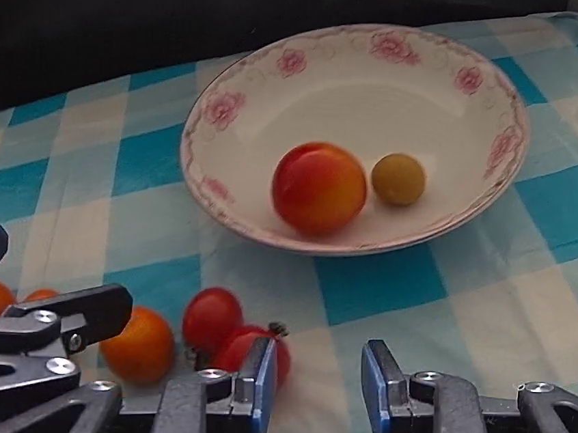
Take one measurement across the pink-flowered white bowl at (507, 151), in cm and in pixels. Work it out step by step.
Real span ≈ 17.7 cm
Edges: (180, 159), (528, 121)
Span in the image = √((528 − 180)² + (159 − 121)²) = 350 px
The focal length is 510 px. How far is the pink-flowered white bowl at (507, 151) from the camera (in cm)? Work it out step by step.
Distance = focal length × real span ÷ span in the image = 510 × 17.7 ÷ 350 = 25.8 cm
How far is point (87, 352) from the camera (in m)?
0.226
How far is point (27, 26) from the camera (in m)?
0.357
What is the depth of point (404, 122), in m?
0.286
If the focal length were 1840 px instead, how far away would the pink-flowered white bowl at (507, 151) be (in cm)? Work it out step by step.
Distance = focal length × real span ÷ span in the image = 1840 × 17.7 ÷ 350 = 93.1 cm
